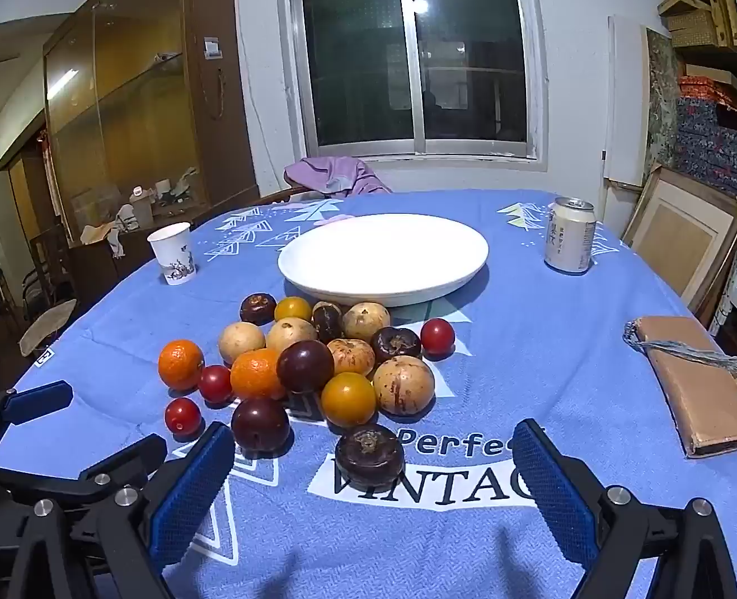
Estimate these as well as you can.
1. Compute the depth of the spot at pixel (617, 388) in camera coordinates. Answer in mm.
About 221 millimetres.
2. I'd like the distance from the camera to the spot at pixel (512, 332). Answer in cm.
About 30.5 centimetres.
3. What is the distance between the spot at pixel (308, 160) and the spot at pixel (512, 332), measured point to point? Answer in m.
About 1.246 metres.
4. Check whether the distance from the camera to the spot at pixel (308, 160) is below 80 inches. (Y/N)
Y.
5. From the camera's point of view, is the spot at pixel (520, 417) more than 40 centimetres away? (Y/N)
N.
